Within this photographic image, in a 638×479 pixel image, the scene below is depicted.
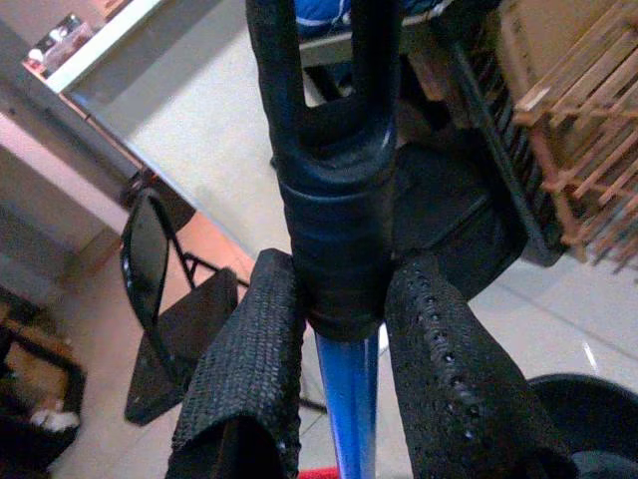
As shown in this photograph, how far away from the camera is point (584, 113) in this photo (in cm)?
61.8

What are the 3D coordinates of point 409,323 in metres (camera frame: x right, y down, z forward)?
(0.018, 0.017, 0.077)

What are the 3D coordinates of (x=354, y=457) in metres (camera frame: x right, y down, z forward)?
(0.013, 0.081, 0.146)

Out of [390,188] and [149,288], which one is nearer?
[390,188]

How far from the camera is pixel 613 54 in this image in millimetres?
652

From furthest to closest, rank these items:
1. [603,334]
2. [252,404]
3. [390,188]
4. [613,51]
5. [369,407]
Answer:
[603,334] → [613,51] → [369,407] → [390,188] → [252,404]

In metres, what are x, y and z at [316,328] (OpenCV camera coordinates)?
(0.000, 0.024, 0.105)

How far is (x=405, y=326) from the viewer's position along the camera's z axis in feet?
0.26

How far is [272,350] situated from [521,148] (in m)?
0.84

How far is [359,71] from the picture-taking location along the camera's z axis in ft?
0.24

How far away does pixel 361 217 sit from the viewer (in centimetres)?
7.8

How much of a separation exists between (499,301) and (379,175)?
1.03m

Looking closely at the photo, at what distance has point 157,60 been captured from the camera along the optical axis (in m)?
1.16

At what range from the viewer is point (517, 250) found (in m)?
0.99

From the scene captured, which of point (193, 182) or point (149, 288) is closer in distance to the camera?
point (149, 288)

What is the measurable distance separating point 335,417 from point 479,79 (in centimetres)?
74.1

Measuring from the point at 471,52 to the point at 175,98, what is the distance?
88.3 centimetres

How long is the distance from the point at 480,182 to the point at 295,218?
3.087ft

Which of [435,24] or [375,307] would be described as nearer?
[375,307]

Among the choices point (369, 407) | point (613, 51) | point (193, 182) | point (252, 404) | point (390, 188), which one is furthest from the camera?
point (193, 182)

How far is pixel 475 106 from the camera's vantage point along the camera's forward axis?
0.74 m

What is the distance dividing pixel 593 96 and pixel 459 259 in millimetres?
438

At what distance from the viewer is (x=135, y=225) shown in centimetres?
89.1
